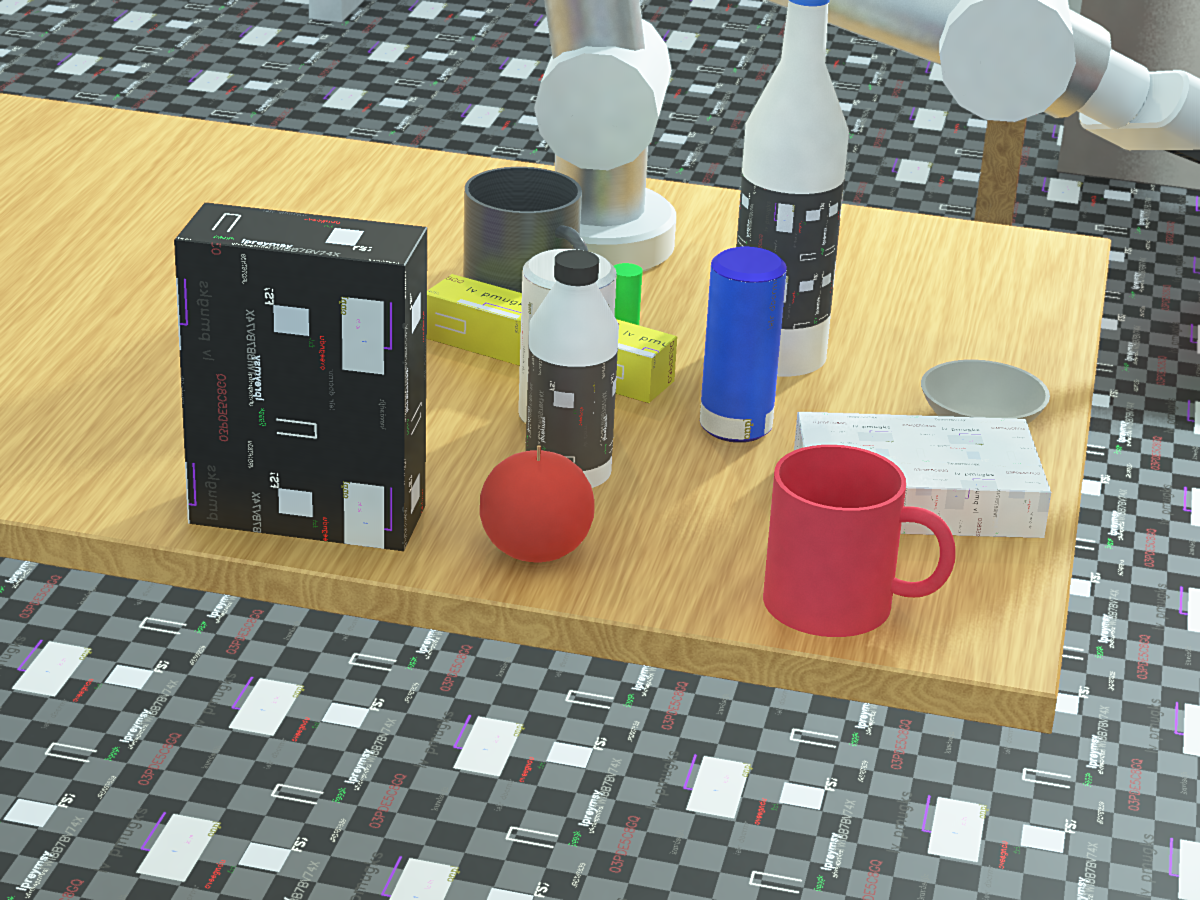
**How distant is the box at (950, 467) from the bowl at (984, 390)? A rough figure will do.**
0.2 m.

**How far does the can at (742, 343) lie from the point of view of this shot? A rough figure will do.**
1.7 m.

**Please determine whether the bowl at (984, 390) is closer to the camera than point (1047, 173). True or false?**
True.

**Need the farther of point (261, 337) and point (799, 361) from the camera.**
Point (799, 361).

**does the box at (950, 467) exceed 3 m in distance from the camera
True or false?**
False.

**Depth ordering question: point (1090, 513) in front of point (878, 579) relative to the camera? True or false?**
False.

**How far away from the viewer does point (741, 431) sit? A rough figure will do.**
1.7 m.

